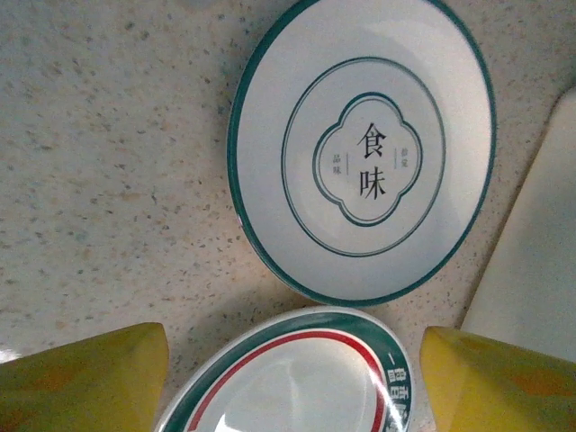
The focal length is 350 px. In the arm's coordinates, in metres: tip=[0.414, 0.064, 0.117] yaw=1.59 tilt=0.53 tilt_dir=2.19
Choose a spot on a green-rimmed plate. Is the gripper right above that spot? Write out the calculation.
Green-rimmed plate: at (363, 130)
Going straight down, the gripper lands at: (208, 248)
Error right in the picture ~ 0.094 m
Error up in the picture ~ 0.062 m
Picture right, in the arm's axes = (cos(yaw), sin(yaw)) = (cos(1.59), sin(1.59)) = (-0.019, 1.000)
Picture up, in the arm's axes = (-sin(yaw), cos(yaw)) = (-1.000, -0.019)
Move = error right * picture right + error up * picture up = 0.094 * (-0.019, 1.000) + 0.062 * (-1.000, -0.019) = (-0.064, 0.093) m
Goal = tip + move = (0.414, 0.064) + (-0.064, 0.093) = (0.350, 0.157) m
Length of the move = sqrt((-0.064)**2 + 0.093**2) = 0.113 m
Lined up (within 0.02 m)? 0.113 >= 0.02, so no
